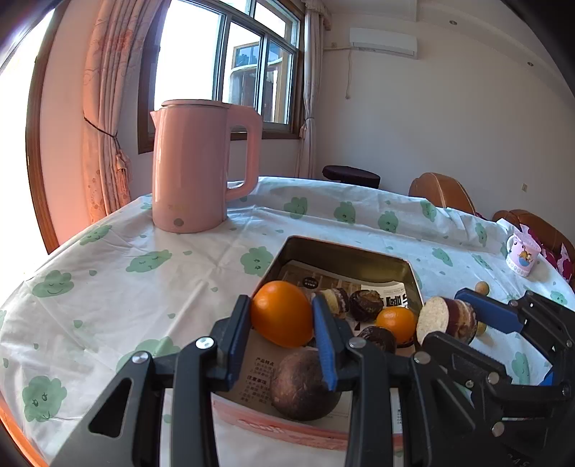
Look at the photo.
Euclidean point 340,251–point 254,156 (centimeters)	22.1
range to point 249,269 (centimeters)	26.5
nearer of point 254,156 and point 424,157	point 254,156
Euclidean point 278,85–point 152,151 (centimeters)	162.9
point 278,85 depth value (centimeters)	180.4
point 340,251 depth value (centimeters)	24.7
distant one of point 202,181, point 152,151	point 152,151
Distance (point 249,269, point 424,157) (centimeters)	252.8
